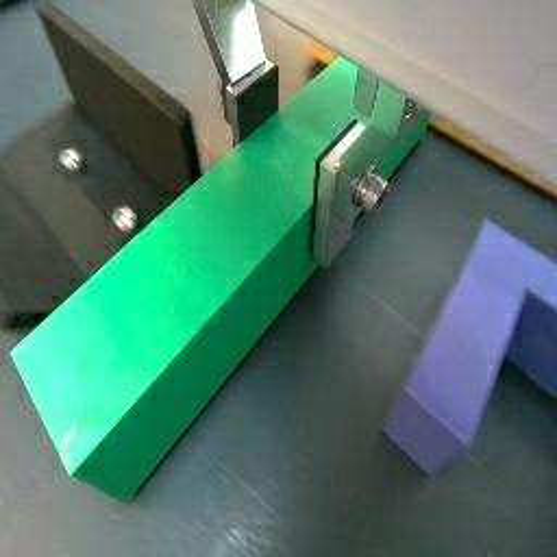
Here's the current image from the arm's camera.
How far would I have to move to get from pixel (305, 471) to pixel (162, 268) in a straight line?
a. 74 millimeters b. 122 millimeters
a. 74 millimeters

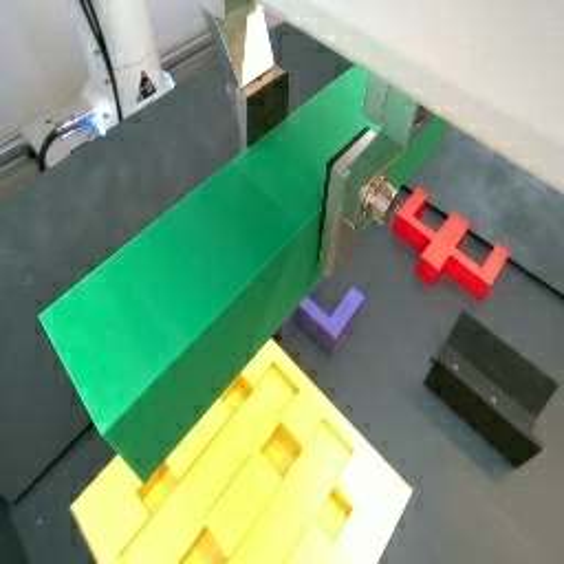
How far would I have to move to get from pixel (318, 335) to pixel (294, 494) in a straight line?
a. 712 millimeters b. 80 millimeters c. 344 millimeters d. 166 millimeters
d. 166 millimeters

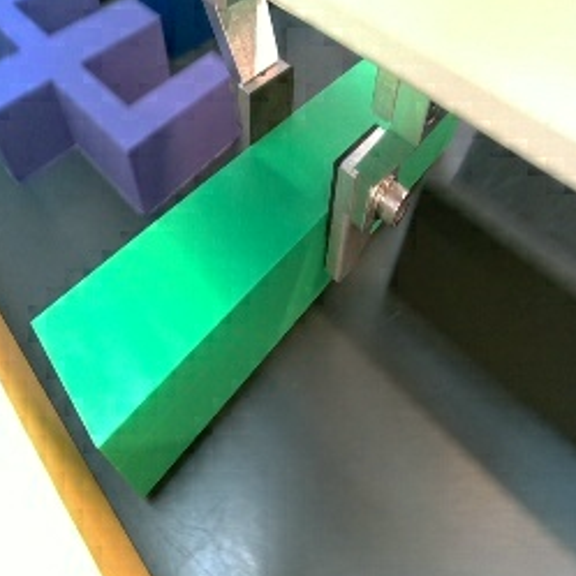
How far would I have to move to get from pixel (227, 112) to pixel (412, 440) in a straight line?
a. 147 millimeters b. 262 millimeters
a. 147 millimeters

